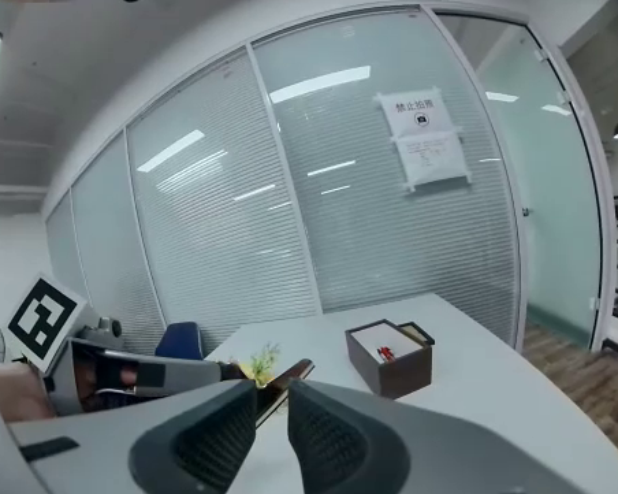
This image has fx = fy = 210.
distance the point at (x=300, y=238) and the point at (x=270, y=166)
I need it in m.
About 0.406 metres.
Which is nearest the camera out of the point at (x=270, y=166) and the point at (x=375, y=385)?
The point at (x=375, y=385).
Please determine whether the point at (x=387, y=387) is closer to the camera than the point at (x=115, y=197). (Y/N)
Y.
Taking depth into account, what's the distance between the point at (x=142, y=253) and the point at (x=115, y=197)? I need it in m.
About 0.590 metres.
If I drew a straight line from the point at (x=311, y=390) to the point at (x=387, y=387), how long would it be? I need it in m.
About 0.376 metres.
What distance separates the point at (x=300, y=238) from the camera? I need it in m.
About 1.017 metres.
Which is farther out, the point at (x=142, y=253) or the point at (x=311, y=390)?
The point at (x=142, y=253).
